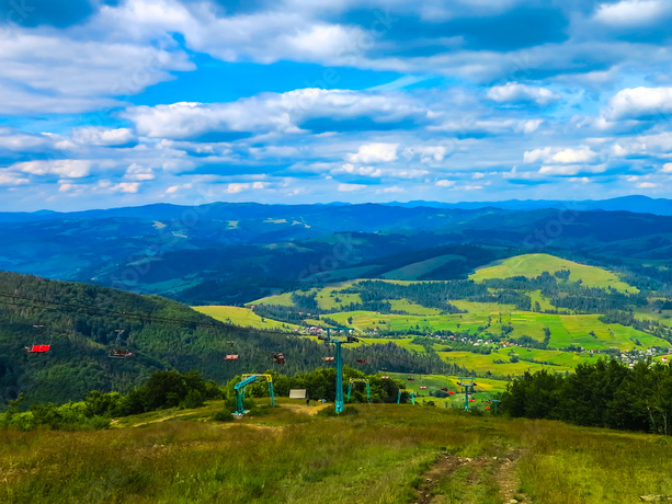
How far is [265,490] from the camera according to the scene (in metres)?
16.0

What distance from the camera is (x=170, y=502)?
1405 centimetres

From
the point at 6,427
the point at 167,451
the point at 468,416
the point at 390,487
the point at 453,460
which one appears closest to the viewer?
the point at 390,487

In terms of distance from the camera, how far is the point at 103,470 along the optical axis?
52.7 ft

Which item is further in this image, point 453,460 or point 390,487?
point 453,460

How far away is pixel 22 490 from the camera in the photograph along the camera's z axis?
13.7 m

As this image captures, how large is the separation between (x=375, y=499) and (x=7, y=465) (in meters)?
10.5

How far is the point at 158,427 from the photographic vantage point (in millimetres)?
32211

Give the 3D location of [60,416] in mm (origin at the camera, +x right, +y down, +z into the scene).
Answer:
(-27904, 17252, 57808)

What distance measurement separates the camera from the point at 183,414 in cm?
7197

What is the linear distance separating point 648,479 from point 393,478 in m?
9.52

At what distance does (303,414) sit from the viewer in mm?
61172

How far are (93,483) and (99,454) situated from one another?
10.0 feet

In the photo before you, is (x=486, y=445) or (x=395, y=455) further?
(x=486, y=445)

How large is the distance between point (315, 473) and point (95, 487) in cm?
700

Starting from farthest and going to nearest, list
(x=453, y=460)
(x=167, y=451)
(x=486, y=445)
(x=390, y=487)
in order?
(x=486, y=445)
(x=453, y=460)
(x=167, y=451)
(x=390, y=487)

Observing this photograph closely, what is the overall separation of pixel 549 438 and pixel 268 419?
3294cm

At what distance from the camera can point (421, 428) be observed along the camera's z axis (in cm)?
3789

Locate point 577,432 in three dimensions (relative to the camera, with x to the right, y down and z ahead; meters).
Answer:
(21.37, 16.02, 44.33)

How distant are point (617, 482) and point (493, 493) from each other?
494 cm

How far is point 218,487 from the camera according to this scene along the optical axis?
15821 millimetres

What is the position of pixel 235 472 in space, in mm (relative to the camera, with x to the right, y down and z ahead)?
(-3218, 7260, 17514)

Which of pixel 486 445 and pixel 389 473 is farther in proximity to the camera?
pixel 486 445
